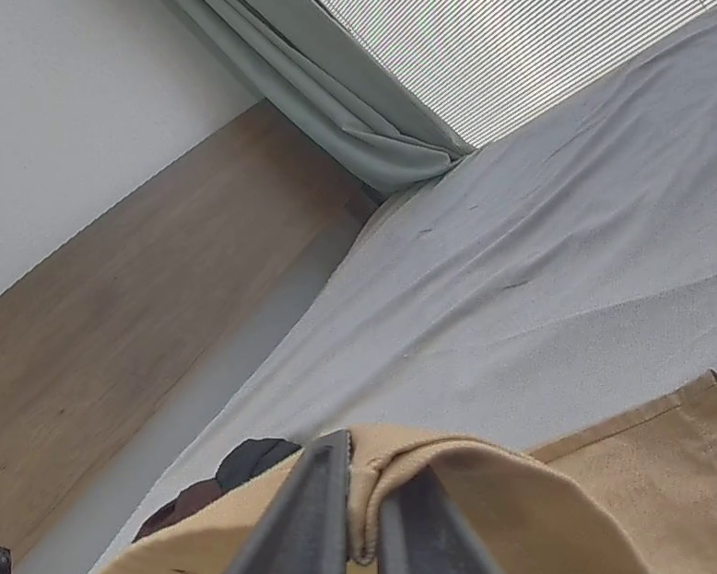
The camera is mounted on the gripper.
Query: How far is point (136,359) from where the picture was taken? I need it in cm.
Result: approx. 96.1cm
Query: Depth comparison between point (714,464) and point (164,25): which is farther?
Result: point (164,25)
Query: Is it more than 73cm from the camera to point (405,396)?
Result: no
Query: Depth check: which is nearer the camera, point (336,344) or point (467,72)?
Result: point (336,344)
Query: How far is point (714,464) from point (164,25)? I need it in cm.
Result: approx. 150.6cm
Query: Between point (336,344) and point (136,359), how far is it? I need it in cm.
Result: approx. 45.9cm
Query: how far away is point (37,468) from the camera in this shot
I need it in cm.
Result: approx. 79.8cm
